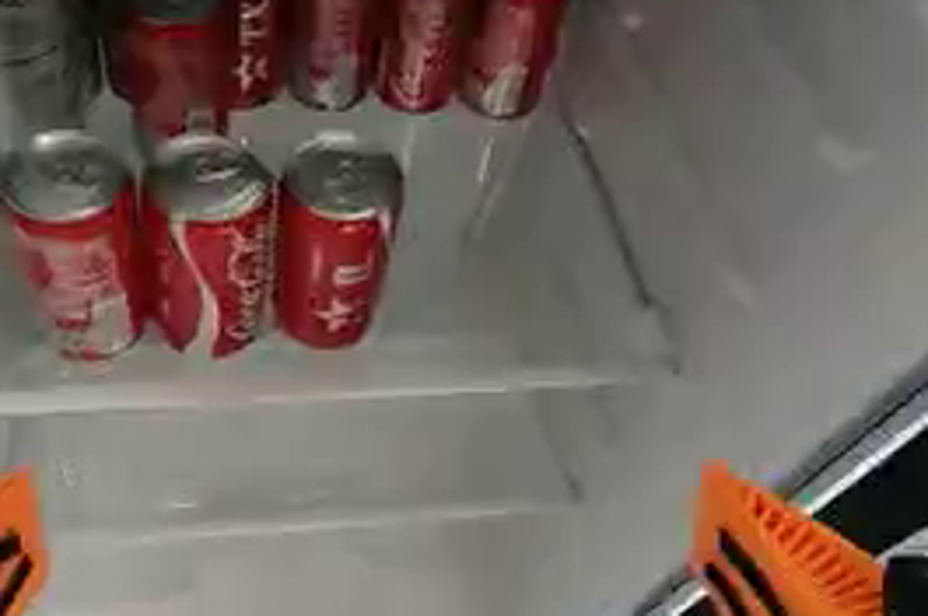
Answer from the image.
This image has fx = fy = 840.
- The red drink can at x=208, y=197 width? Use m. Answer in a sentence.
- In reality, the red drink can at x=208, y=197 is 0.054 m wide.
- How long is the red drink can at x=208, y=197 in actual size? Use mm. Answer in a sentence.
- Taking its longest dimension, the red drink can at x=208, y=197 measures about 107 mm.
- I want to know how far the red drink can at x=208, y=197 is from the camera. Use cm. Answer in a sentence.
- Seen from the camera, the red drink can at x=208, y=197 lies at a depth of 35.8 cm.
